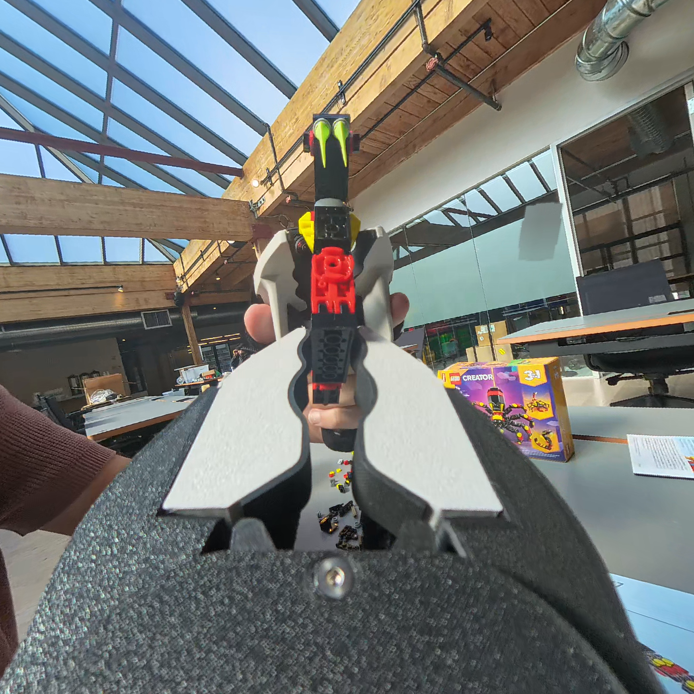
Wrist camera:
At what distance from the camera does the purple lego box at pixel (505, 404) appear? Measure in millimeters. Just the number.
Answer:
495
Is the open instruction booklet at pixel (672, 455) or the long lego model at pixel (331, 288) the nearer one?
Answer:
long lego model
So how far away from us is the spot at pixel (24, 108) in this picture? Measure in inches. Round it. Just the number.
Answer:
179
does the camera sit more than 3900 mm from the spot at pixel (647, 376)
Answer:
no
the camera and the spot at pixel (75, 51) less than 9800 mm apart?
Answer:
yes
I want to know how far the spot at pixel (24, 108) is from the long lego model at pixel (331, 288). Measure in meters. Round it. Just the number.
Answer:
7.31
